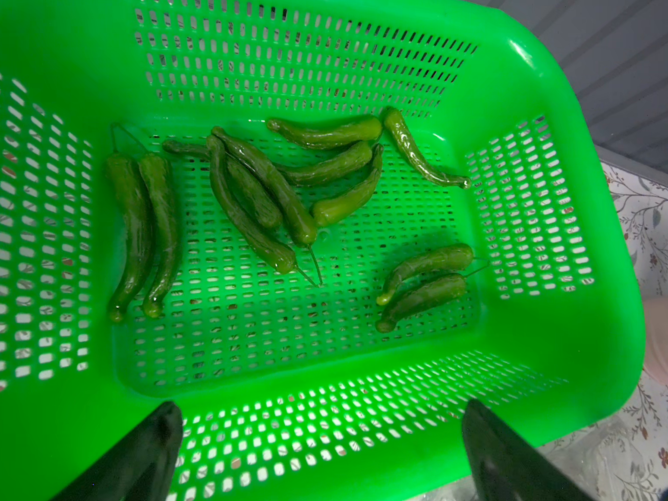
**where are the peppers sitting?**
The peppers are lying inside the basket, on its perforated bottom.

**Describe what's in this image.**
A wrist-camera view looks down into a perforated plastic basket holding a scattering of long peppers, with two dark gripper fingers at the bottom edge and a floral-patterned surface partly visible at the right.

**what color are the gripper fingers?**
The gripper fingers are black or dark grey.

**Guess how far the green basket at (555, 82) is from the lens. Report lengths in millimeters. Format: JSON**
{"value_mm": 234}

